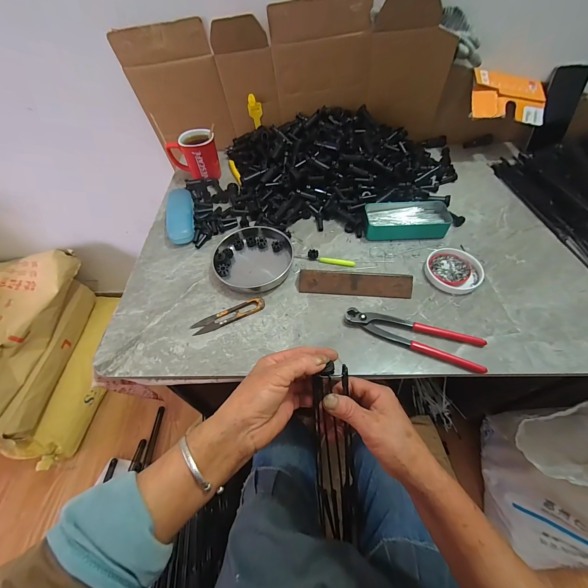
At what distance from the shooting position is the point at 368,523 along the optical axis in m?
0.479

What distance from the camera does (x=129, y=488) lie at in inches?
9.48

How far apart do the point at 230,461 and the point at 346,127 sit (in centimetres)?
67.9

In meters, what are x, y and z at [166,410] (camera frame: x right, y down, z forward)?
(-0.521, 0.476, 1.159)

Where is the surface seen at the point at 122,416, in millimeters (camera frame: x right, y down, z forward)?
(-672, 481, 1115)

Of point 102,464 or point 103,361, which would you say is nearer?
point 103,361

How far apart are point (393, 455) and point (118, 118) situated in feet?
5.827

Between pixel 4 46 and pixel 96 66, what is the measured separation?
0.300 metres

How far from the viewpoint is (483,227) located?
1.863ft

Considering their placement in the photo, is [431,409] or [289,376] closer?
[289,376]

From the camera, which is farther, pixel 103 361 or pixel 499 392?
pixel 499 392

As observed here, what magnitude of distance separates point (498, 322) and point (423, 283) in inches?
4.81

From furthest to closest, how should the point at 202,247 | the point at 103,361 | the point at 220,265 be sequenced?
the point at 202,247
the point at 220,265
the point at 103,361

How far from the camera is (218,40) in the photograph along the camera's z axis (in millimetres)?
582

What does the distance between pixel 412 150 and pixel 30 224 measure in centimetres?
164.8

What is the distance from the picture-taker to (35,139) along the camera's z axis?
4.039ft

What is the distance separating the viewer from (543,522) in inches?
32.51

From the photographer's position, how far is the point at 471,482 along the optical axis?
1.000m

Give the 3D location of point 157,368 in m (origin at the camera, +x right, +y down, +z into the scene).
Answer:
(-0.198, 0.108, 0.413)

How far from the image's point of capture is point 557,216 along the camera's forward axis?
57.1cm

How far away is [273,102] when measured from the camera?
0.688 metres

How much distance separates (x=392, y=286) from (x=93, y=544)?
17.57 inches

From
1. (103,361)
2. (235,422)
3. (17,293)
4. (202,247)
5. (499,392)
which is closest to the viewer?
(235,422)
